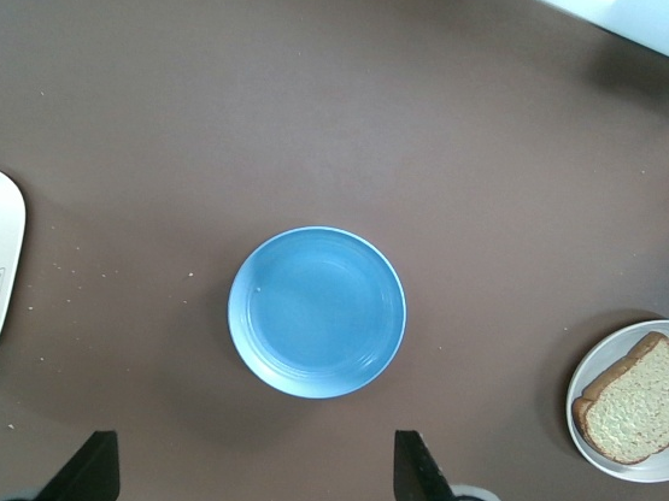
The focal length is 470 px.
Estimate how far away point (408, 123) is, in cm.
50.9
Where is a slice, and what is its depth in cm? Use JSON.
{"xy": [622, 410], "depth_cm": 54.0}
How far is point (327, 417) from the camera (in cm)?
56.9
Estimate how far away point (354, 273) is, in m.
0.529
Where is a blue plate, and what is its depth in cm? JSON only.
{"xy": [316, 312], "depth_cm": 54.1}
